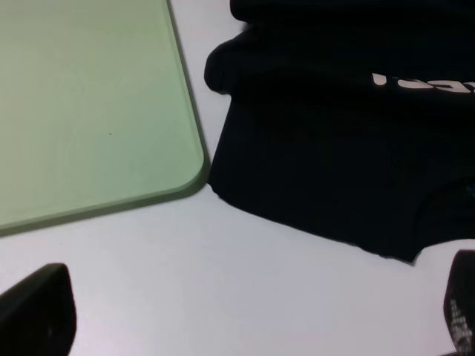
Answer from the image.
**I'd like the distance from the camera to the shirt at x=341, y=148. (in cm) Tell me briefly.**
41.9 centimeters, roughly.

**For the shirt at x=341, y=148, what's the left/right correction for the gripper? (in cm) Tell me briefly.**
Best guess: 9.2 centimeters right.

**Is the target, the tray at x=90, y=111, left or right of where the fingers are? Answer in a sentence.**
The answer is left.

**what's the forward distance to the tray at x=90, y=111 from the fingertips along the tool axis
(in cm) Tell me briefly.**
About 32.5 centimeters.

